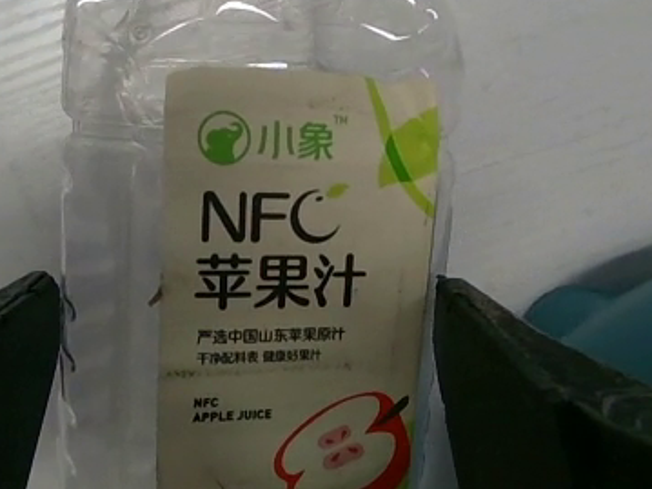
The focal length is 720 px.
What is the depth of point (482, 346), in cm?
11.0
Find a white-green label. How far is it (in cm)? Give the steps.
Location: (298, 173)
Opposite edges: (160, 353), (418, 363)
Size in pixels = √((418 - 160)² + (363 - 353)²) = 258 px
Real size ≈ 4.8 cm
Depth = focal length · real size / size in pixels = 720 · 4.8 / 258 = 13.4 cm
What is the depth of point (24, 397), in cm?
12.3
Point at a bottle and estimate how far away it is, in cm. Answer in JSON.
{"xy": [238, 386], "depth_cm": 12.7}
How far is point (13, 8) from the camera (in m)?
0.187
